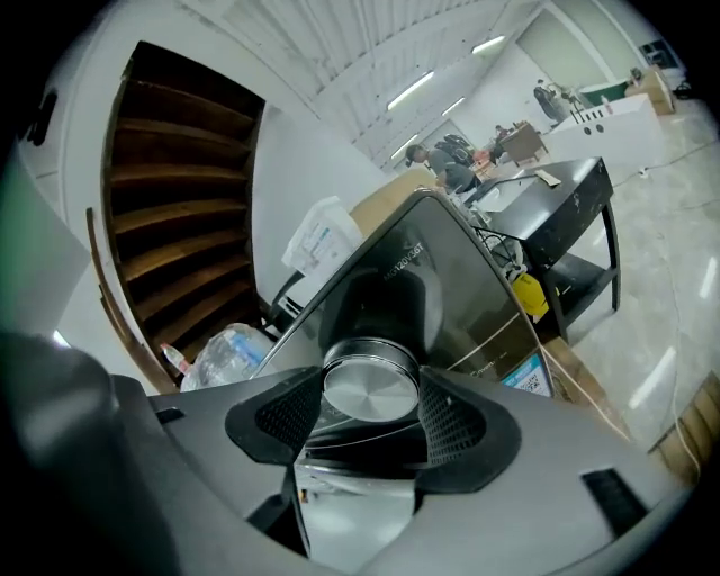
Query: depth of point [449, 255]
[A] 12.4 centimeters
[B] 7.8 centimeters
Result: B
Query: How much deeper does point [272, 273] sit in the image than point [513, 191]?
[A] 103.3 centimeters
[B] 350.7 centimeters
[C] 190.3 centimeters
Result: A
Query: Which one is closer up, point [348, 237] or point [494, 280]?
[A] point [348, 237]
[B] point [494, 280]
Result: B
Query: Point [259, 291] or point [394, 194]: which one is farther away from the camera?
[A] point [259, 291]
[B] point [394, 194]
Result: A
